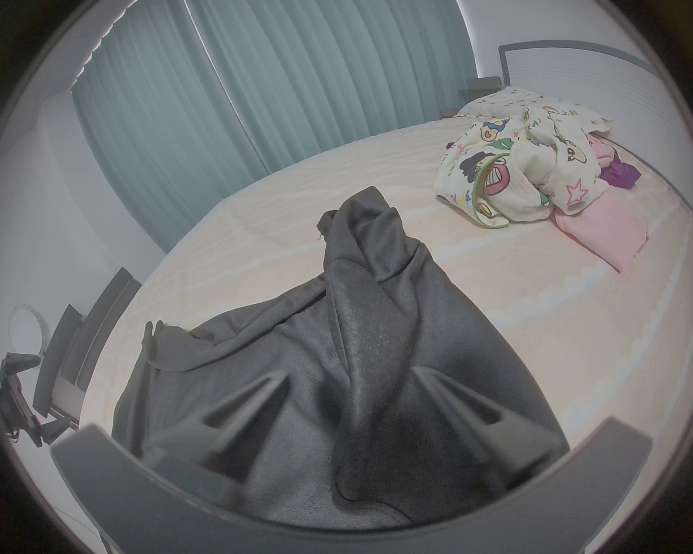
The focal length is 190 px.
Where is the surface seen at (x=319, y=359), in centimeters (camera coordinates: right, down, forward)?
(-1.8, 5.7, 12.2)

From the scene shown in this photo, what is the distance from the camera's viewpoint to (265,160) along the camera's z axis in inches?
46.34

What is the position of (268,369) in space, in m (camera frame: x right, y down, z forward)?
(-0.059, 0.071, 0.129)

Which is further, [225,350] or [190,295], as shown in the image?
[190,295]

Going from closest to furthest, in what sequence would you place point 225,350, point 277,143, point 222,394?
point 222,394, point 225,350, point 277,143

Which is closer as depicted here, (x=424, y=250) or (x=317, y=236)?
(x=424, y=250)

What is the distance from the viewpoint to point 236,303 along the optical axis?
0.666 ft

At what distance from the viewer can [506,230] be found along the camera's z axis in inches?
5.67

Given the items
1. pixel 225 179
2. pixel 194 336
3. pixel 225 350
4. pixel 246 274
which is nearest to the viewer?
pixel 225 350

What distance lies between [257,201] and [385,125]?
1.110 metres

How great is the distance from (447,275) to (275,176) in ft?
3.089

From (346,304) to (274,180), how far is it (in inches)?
32.39

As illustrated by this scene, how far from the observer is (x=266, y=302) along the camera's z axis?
179 millimetres

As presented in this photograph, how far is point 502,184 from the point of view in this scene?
0.126 m

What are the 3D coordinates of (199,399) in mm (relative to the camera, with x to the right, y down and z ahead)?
(-133, 111, 124)

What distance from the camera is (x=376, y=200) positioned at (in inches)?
7.86

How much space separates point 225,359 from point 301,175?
607 millimetres

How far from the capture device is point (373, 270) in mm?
141

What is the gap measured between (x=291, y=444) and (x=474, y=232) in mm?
223

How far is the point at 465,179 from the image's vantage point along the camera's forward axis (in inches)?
6.10

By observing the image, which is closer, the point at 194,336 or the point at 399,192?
the point at 194,336

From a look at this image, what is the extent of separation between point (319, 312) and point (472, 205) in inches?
6.67

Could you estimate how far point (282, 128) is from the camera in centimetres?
103.1
